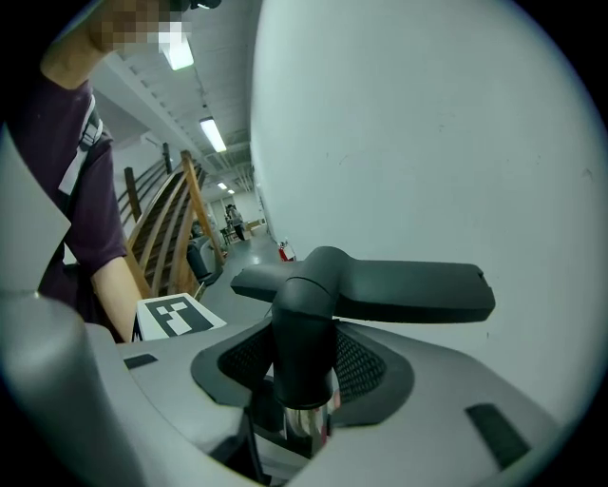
is the point at (360, 124) nearer to camera compared to the black plastic T-shaped floor nozzle located at (380, 291)
Reply YES or NO.
NO
For this image, determine the depth of the point at (297, 251). (in mm)
1211 millimeters
Camera-to-point at (355, 296) range? (in mm)
96 millimeters
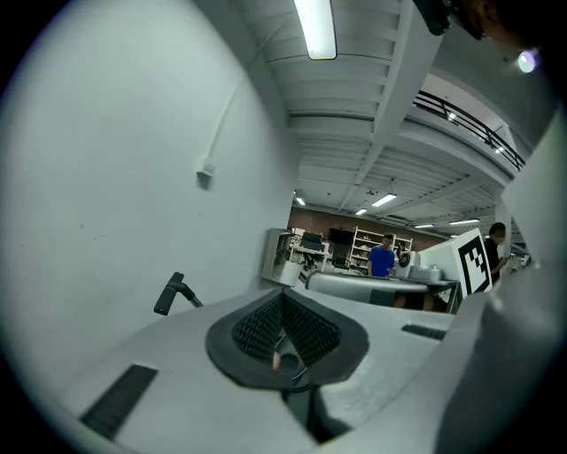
is the point at (212, 260) nearer to camera compared to the point at (291, 199)
Reply YES or NO.
YES
For this image, determine the depth of the nozzle located at (170, 295). (in mm)
356 millimeters
Camera-to-point at (399, 238) range? (in mm)
4266 millimeters
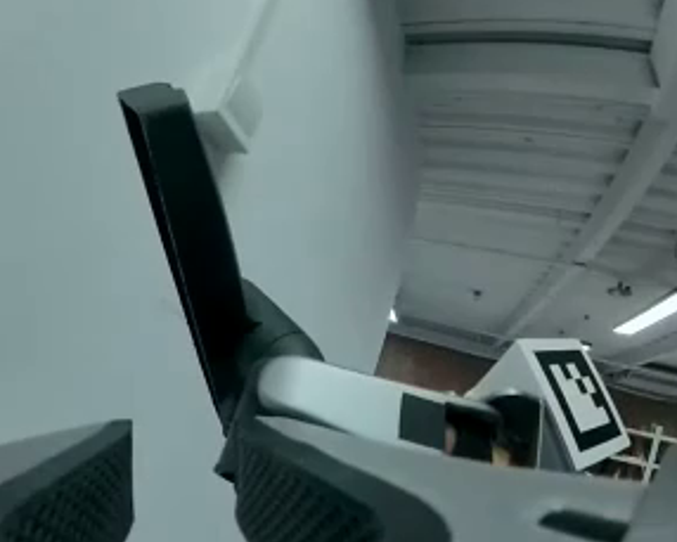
is the point at (505, 171) nearer to camera compared to the point at (200, 521)
Reply YES or NO.
NO
For this image, determine the depth of the point at (46, 171). (in mm)
221 millimeters
Camera-to-point at (62, 79) range? (in mm)
216 millimeters
